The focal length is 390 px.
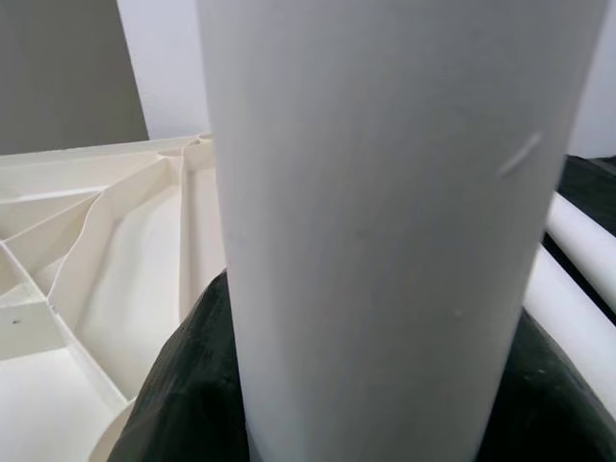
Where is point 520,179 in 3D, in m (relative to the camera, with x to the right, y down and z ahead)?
(0.028, -0.006, 0.051)

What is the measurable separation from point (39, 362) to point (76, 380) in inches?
1.27

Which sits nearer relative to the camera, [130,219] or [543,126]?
[543,126]

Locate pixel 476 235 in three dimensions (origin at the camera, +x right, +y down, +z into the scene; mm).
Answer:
(23, 1, 53)

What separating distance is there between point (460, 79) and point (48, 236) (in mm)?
375

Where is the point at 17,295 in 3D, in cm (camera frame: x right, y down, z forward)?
(-20.8, 5.0, 28.1)

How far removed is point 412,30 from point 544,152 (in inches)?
0.96

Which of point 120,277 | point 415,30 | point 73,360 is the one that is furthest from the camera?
point 120,277

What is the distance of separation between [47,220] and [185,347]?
0.350 meters

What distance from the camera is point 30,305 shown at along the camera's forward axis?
0.796 feet

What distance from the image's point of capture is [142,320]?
25.7 cm

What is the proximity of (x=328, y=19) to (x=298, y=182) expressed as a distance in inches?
0.76

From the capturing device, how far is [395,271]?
0.054 metres

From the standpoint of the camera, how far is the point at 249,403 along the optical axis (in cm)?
6.0

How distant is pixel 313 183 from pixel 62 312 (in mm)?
269

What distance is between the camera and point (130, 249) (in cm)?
35.0

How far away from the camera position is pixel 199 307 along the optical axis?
69 millimetres

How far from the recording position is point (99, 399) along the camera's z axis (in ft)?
0.667

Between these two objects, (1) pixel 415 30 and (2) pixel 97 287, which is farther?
(2) pixel 97 287

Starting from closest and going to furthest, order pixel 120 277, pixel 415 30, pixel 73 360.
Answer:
pixel 415 30
pixel 73 360
pixel 120 277

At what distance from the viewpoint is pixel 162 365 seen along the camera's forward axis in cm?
6.2

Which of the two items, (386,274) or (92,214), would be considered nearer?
(386,274)

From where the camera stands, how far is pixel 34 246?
32.1 cm
